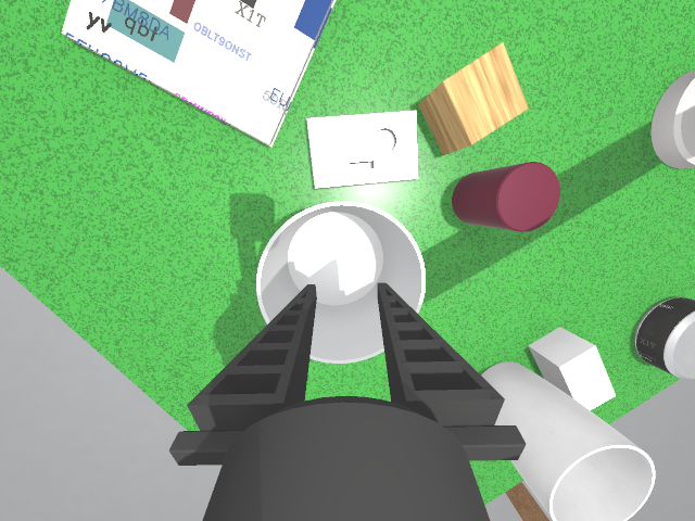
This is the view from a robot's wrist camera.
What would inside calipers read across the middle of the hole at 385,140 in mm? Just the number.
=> 20
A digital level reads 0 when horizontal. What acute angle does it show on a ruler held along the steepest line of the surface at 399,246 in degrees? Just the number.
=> 85
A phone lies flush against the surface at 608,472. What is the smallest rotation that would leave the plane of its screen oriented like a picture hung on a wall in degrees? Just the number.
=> 1
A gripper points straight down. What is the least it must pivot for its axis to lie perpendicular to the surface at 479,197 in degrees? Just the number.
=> 90
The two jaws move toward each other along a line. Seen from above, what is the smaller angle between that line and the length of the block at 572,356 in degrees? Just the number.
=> 60
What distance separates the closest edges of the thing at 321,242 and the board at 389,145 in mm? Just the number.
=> 18
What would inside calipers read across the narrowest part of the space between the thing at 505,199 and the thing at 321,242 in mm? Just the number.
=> 68
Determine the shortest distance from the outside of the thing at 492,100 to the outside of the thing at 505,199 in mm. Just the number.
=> 27
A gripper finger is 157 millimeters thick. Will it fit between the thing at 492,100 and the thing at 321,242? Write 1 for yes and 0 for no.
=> 0
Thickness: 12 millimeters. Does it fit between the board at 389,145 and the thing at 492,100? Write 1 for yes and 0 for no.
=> 0
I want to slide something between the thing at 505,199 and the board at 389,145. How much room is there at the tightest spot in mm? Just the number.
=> 39
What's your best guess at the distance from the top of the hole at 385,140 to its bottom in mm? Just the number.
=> 6
